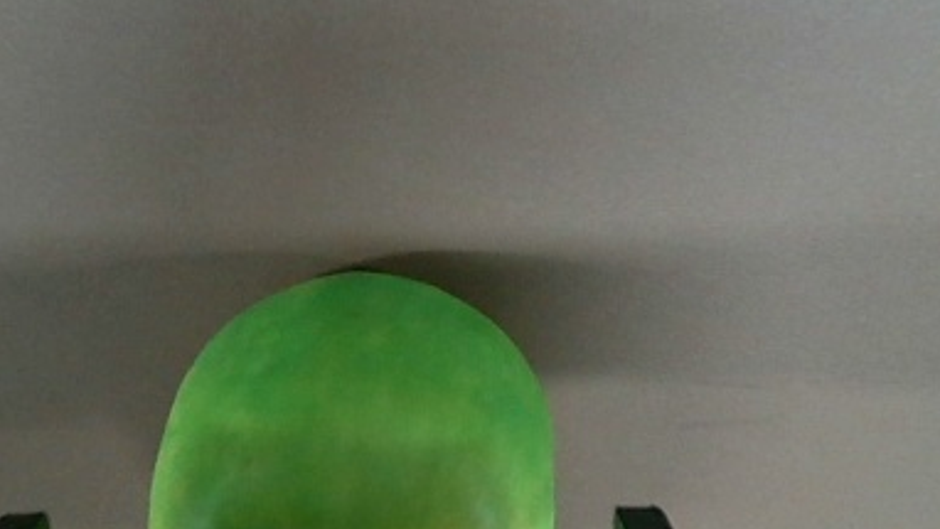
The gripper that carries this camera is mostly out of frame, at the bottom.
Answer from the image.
Prompt: From fingertips to the apple at column 355, row 493, what's the distance?
Response: 1.4 centimeters

